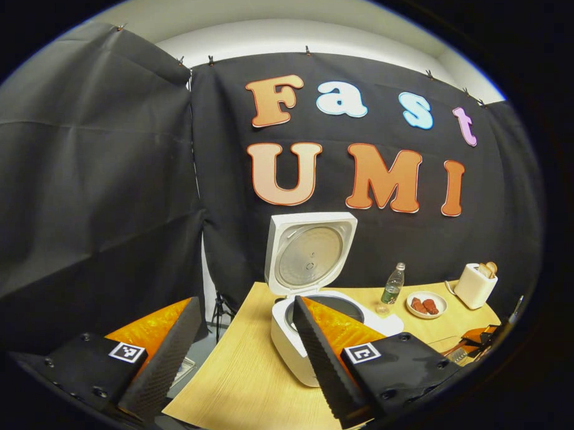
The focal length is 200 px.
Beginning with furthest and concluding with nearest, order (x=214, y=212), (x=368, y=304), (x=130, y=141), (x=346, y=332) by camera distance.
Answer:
1. (x=214, y=212)
2. (x=368, y=304)
3. (x=130, y=141)
4. (x=346, y=332)

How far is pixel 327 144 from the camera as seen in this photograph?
83.8 cm

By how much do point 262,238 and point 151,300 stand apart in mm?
617

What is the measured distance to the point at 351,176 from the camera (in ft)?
2.747

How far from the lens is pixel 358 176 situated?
817 mm

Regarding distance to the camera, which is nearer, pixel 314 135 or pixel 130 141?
pixel 130 141

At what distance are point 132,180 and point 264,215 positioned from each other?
2.004ft

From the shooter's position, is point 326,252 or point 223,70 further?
point 223,70

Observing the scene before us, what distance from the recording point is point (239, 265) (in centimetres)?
106.3

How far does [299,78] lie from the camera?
0.796 m

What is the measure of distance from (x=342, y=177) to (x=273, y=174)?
0.315m

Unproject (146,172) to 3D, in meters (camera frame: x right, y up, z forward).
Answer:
(-0.489, 0.181, 0.567)

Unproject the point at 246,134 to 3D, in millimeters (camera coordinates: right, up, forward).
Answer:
(-182, 450, 896)

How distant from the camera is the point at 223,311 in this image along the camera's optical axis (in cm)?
119.2

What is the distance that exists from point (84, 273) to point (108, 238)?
146 mm

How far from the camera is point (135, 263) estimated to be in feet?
1.612

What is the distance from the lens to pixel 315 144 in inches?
33.34

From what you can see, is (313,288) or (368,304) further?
(368,304)

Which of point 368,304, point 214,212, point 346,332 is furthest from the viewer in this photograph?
point 214,212

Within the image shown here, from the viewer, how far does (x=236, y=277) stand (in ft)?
3.491

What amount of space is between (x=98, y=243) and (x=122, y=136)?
0.395 metres

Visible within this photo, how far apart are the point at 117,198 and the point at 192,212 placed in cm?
47.7

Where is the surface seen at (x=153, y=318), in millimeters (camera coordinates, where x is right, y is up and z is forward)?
(-79, -74, 87)
